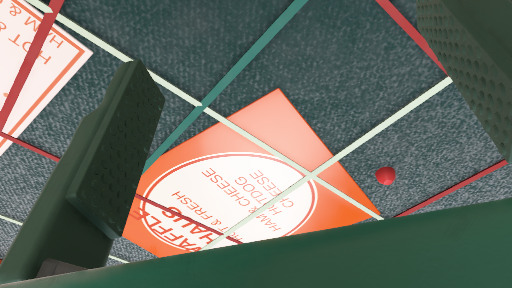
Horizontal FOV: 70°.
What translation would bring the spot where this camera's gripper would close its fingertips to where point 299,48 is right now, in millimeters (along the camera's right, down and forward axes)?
(40, -64, 249)

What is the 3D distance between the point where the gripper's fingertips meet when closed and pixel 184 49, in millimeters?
273

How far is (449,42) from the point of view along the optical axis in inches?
4.11

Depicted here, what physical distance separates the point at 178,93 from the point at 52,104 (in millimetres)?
161

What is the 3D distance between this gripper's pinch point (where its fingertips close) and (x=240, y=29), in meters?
0.25

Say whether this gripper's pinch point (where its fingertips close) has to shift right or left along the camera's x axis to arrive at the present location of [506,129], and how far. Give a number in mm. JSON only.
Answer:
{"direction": "right", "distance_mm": 50}

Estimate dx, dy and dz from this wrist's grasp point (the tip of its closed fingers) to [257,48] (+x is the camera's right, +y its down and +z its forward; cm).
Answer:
(-0.5, -6.3, 24.5)

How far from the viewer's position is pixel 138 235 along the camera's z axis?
0.64 metres

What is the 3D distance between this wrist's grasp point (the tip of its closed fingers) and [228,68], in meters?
0.27

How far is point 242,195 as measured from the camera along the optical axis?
0.56 meters

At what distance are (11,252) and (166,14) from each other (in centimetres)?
32.2

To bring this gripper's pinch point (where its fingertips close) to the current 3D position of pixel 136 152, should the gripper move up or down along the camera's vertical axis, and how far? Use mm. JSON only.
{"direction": "down", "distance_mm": 42}

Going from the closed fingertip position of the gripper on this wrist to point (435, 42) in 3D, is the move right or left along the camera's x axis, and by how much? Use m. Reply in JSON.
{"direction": "right", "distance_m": 0.051}

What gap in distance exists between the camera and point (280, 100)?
43.4cm

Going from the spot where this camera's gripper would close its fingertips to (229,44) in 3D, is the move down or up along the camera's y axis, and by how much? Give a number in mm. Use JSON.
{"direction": "up", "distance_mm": 67}

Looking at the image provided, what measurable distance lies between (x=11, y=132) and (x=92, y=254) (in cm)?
46.7

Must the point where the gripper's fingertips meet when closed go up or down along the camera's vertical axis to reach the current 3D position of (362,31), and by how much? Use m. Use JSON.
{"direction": "up", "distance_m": 0.078}

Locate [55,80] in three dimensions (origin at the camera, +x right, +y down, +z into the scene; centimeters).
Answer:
(-23.1, -7.3, 41.9)

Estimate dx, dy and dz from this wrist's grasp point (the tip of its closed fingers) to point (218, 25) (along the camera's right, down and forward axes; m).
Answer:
(-0.045, -0.083, 0.233)

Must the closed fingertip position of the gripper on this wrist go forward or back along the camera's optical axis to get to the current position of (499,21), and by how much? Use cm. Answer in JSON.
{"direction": "back", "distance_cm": 5.3}
